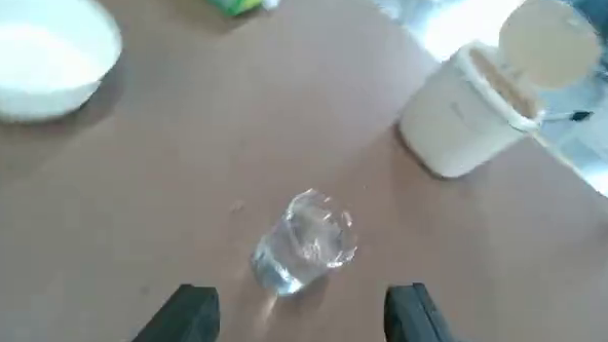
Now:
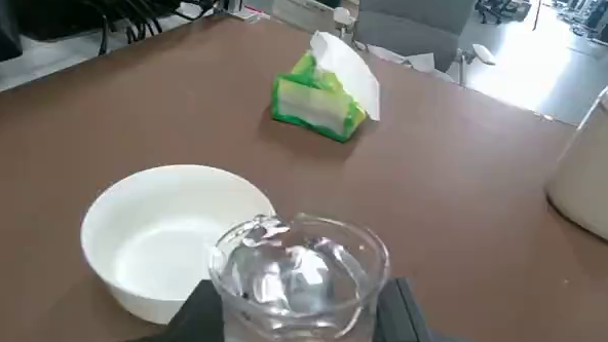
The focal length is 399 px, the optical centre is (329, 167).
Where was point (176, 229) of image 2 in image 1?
[18, 37]
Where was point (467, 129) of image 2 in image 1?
[360, 46]
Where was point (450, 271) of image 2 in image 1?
[275, 150]
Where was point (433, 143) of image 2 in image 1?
[320, 47]
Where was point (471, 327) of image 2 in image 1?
[270, 192]
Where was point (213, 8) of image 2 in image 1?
out of view
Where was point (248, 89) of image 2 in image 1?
out of view
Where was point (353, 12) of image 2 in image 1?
out of view
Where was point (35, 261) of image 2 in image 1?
out of view
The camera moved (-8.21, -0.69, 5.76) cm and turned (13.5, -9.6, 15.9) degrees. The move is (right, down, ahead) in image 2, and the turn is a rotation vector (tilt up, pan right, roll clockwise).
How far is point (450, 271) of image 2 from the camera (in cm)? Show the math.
In image 1: (275, 150)
Lens distortion: small
Corrected for the turn = (275, 150) rotated by (-13.5, 9.6, -15.9) degrees = (352, 250)
Disparity in x = 352 − 450 = -98 px
Pixels from centre = 352 − 329 = 23 px
Depth = (focal length × move right − pixels from centre × move ahead) / disparity = (399 × (-8.21) − 23 × 5.76) / (-98) = (-3275.79 − 132.48) / (-98) = -3408.27 / (-98) = 34.8 cm
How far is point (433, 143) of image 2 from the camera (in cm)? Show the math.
In image 1: (320, 47)
Lens distortion: small
Corrected for the turn = (320, 47) rotated by (-13.5, 9.6, -15.9) degrees = (367, 141)
Disparity in x = 367 − 433 = -66 px
Pixels from centre = 367 − 329 = 38 px
Depth = (focal length × move right − pixels from centre × move ahead) / disparity = (399 × (-8.21) − 38 × 5.76) / (-66) = (-3275.79 − 218.88) / (-66) = -3494.67 / (-66) = 52.9 cm
